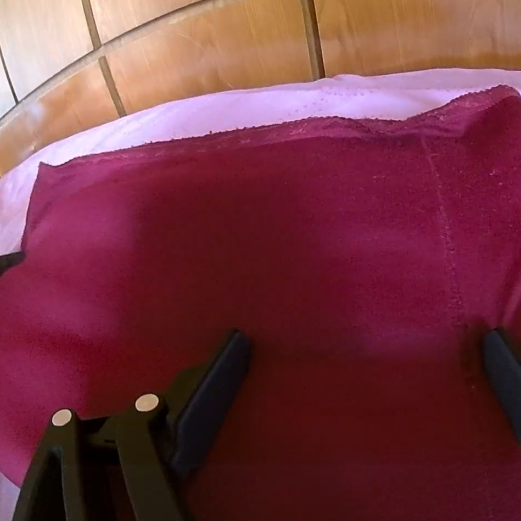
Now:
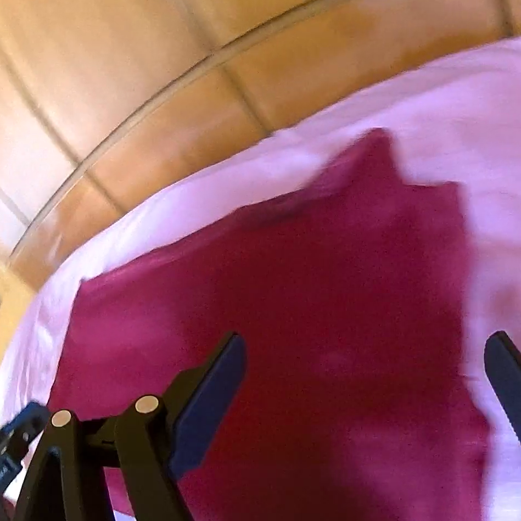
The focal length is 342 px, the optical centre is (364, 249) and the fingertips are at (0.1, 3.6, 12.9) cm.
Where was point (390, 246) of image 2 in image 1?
[517, 210]
